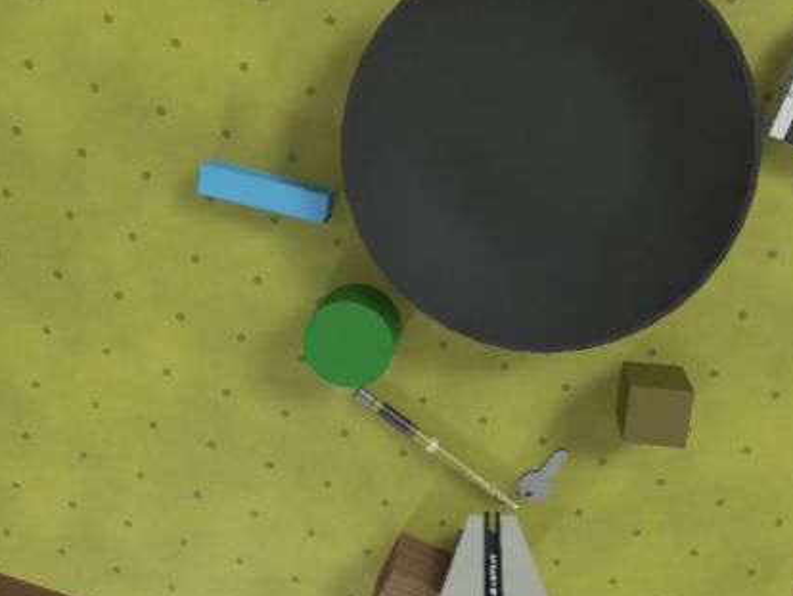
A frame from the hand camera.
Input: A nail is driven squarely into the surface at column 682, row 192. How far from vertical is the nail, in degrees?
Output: 34
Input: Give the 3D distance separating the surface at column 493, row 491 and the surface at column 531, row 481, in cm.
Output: 2
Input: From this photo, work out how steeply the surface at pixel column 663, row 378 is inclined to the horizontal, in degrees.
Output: 90
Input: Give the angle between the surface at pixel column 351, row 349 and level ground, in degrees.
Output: 0
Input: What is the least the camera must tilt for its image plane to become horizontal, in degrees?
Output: 21
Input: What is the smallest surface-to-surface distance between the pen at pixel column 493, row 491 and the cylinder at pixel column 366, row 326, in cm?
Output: 1
